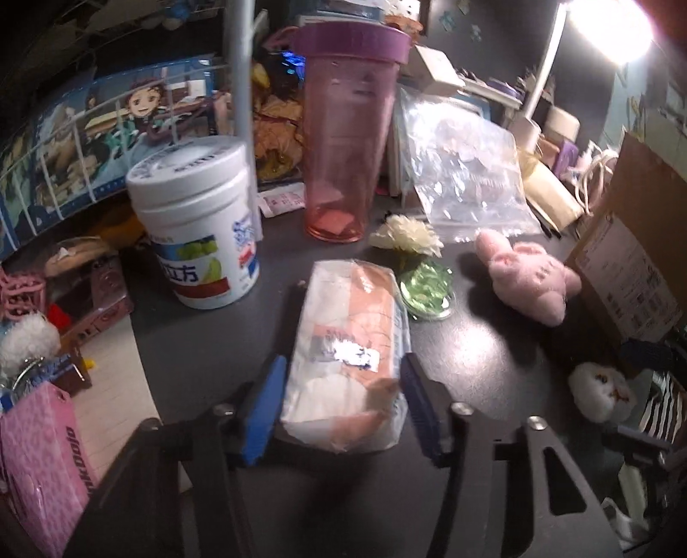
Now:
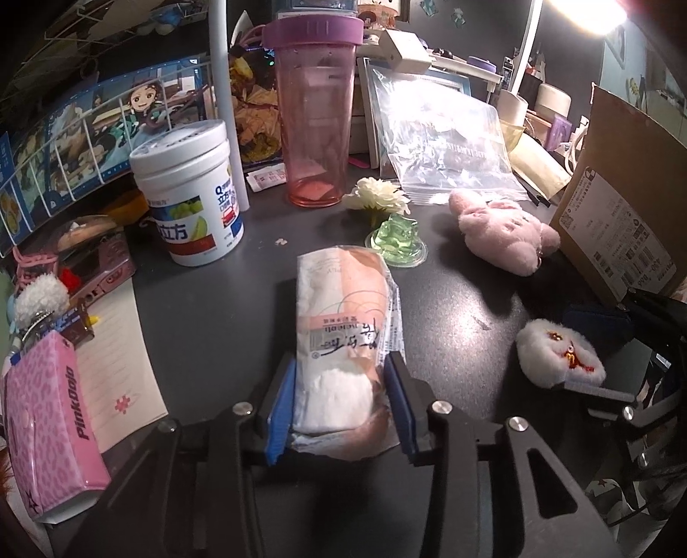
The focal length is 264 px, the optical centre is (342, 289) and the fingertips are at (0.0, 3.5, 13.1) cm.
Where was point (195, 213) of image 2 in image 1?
[208, 254]
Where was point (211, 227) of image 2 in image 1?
[226, 269]
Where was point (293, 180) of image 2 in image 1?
[313, 208]
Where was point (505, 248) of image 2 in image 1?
[536, 299]
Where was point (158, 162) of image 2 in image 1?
[164, 192]
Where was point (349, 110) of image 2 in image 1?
[383, 135]
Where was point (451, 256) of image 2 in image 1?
[479, 303]
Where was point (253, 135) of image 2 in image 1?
[265, 151]
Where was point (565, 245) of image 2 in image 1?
[583, 288]
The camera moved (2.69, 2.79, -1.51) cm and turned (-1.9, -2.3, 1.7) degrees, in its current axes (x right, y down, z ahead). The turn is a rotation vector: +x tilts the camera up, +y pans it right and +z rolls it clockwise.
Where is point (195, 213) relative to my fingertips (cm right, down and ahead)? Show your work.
In image 1: (208, 254)
Lens distortion: too large to triangulate
Estimated depth ≈ 14.6 cm
Right of the camera ≈ -9.5 cm
Down from the camera ≈ -4.9 cm
From the fingertips = (right, down, depth) − fingertips = (-9.5, -4.9, 14.6) − (0.0, 3.5, 13.1) = (-9.5, -8.4, 1.5) cm
Would the fingertips close on that exact spot? no
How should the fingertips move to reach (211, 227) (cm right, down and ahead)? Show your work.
In image 1: (226, 269)
Lens distortion: too large to triangulate
Estimated depth ≈ 16.1 cm
Right of the camera ≈ -8.9 cm
Down from the camera ≈ -4.2 cm
From the fingertips = (right, down, depth) − fingertips = (-8.9, -4.2, 16.1) − (0.0, 3.5, 13.1) = (-8.9, -7.7, 3.0) cm
Would the fingertips close on that exact spot? no
